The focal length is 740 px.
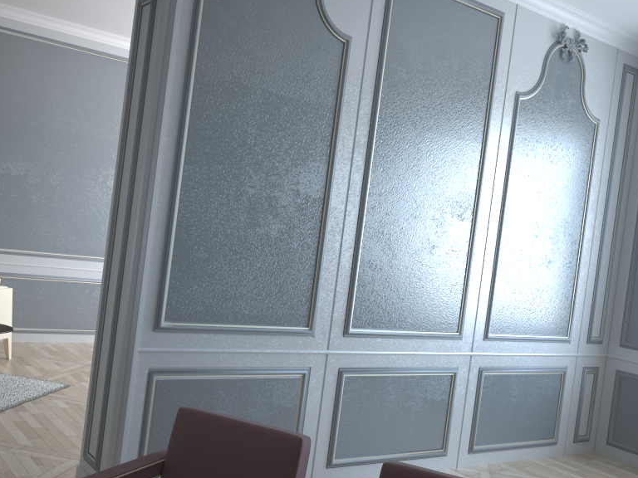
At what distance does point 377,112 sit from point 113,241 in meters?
1.41

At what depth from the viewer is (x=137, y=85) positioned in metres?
3.12

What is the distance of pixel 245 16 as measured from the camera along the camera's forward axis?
3193 millimetres

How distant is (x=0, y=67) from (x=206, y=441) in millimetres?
4824

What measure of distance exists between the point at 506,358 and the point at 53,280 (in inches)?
157

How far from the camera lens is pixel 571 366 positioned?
15.6ft

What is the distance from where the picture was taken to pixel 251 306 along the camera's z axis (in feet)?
10.9

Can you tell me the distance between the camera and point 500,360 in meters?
4.34

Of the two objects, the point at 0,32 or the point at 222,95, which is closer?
the point at 222,95

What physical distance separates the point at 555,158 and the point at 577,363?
136cm

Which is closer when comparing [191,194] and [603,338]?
[191,194]

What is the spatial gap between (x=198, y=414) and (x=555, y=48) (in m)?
3.22

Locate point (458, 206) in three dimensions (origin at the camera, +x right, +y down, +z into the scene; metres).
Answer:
(0.77, -0.18, 4.04)

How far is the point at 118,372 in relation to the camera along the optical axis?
2997mm

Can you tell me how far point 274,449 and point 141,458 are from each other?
1.43ft

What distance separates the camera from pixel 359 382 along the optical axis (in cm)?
372

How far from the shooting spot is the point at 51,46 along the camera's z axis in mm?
6235

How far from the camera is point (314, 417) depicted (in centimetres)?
358

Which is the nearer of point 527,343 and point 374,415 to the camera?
point 374,415

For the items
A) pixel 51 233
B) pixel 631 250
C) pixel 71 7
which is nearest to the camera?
pixel 631 250

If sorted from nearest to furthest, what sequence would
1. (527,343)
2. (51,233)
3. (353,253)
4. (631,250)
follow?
(353,253), (527,343), (631,250), (51,233)

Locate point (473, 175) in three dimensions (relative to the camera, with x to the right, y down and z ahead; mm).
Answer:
(853, -351, 4085)

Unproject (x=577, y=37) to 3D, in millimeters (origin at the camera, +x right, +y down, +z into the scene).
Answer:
(1569, -1221, 4489)
